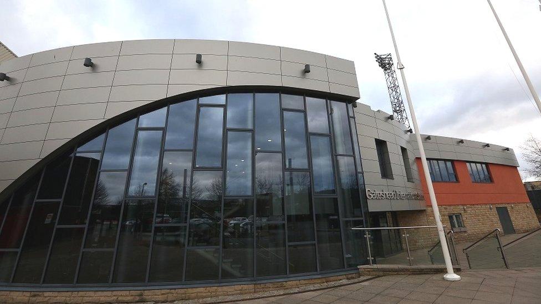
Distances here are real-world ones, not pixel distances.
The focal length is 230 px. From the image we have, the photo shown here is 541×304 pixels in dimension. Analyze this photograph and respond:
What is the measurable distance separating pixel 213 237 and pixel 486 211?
19282mm

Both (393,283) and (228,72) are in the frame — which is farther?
(228,72)

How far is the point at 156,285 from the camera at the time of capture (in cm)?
590

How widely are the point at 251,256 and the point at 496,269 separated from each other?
718cm

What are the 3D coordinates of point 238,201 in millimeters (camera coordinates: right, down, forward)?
(-946, 1455, 6691)

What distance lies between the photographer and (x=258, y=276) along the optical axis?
631 centimetres

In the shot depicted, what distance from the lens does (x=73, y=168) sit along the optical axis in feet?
22.7

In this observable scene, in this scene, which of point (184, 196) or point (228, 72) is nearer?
point (184, 196)

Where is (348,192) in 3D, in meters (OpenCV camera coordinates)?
(2.64, 1.39, 7.77)

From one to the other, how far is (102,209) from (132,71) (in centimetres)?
439

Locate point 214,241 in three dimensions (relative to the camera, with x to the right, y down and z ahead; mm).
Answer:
(-1540, 2466, 6340)

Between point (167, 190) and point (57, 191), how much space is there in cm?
331

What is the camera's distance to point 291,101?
325 inches

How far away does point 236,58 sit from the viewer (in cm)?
797

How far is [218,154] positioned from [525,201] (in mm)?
25173

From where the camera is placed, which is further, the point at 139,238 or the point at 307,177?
the point at 307,177

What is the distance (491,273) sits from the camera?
20.5ft

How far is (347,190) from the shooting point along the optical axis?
779 centimetres

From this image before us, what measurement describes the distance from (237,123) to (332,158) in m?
3.47

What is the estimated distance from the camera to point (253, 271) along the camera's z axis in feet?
20.8

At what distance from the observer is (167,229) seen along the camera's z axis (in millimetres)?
6254
